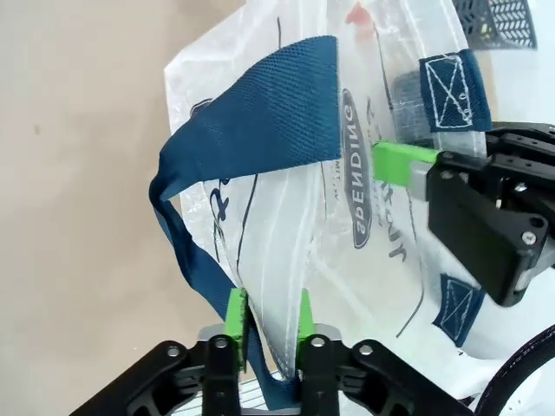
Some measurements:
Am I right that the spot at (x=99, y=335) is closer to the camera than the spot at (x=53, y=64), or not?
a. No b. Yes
a.
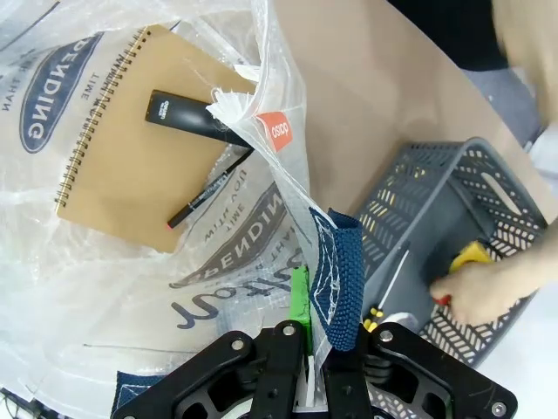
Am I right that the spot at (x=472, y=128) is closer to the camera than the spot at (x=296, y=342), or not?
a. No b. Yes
a.
